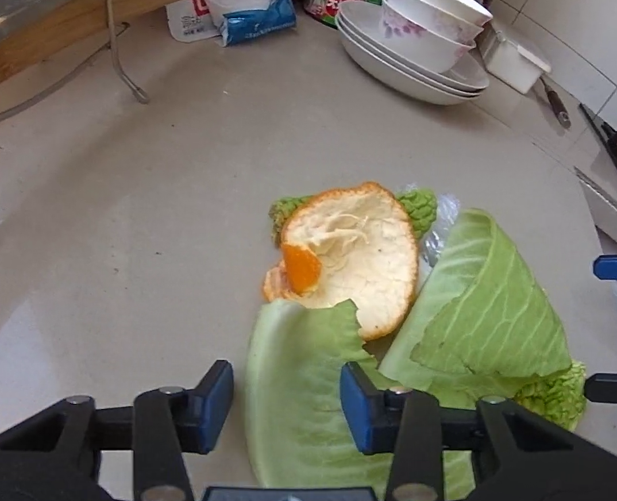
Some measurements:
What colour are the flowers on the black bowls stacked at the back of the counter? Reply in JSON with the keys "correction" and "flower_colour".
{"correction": "The stacked bowls are white, not black.", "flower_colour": "pink"}
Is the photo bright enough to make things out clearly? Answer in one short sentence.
Yes, it is well lit and the main objects are easy to make out.
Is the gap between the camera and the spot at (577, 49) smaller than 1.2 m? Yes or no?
Yes
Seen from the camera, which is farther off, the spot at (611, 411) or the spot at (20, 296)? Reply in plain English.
Looks like the spot at (611, 411).
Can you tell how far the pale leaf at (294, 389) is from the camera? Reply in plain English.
I'd say 0.145 m.
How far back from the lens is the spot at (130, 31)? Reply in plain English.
Approximately 0.319 m.
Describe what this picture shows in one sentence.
A gripper with blue-lined fingers reaches over a kitchen counter towards a pile of green leaves and orange peel, with stacked dishes and packets in the background.
